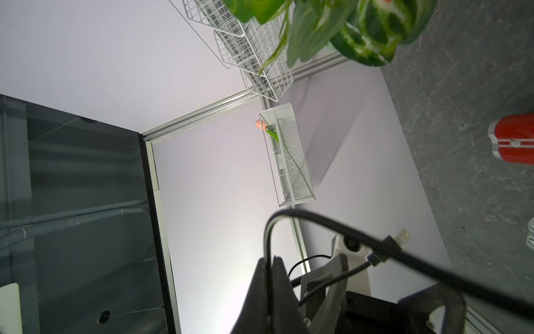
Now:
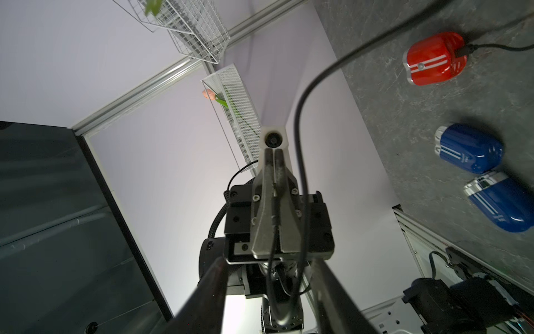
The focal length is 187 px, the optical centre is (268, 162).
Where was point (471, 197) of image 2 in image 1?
out of view
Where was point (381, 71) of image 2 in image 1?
[452, 134]
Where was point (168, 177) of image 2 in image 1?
[208, 193]
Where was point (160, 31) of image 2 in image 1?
[232, 69]
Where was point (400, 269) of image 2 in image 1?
out of view
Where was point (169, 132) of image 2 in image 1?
[218, 151]
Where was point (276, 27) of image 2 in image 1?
[335, 73]
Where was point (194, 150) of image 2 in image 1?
[237, 173]
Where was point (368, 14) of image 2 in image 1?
[443, 76]
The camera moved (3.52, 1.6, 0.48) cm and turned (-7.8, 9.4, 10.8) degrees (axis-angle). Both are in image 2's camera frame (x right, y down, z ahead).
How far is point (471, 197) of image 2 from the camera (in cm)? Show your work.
Same point in image 1: out of view, so can't triangulate
Estimated depth ≈ 26.4 cm
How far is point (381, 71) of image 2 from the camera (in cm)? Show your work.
Same point in image 1: (452, 134)
Lens distortion: small, but non-square pixels can throw off triangulation
Estimated depth ≈ 39.1 cm
